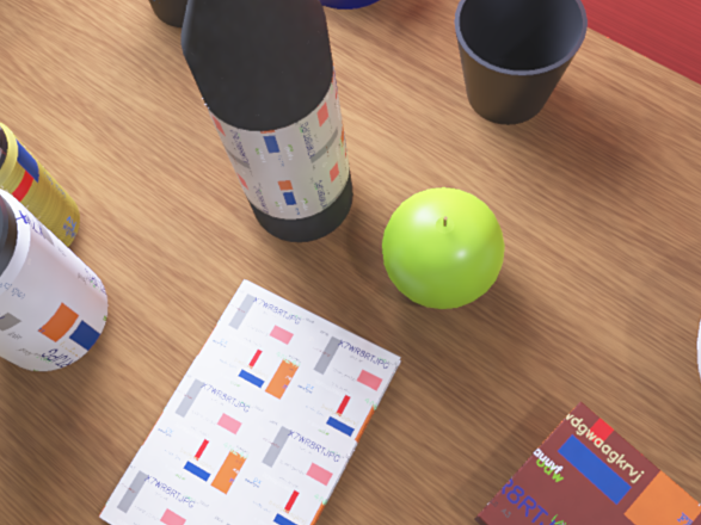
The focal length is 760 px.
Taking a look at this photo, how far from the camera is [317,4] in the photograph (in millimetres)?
383

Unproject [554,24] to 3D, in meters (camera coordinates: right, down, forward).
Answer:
(0.145, -0.169, 0.540)

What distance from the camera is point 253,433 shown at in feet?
1.600

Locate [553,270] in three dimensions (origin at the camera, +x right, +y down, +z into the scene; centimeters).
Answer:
(13.9, 0.5, 52.4)

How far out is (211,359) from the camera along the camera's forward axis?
1.668 feet

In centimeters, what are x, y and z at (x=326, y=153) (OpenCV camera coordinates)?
(-1.4, -6.6, 45.6)

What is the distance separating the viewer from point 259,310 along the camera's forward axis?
51.9 centimetres

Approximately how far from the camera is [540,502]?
0.440m

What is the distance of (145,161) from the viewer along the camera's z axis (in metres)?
0.582

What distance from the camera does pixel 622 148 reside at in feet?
1.822

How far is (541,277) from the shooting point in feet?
1.716

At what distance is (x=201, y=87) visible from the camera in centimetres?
39.3
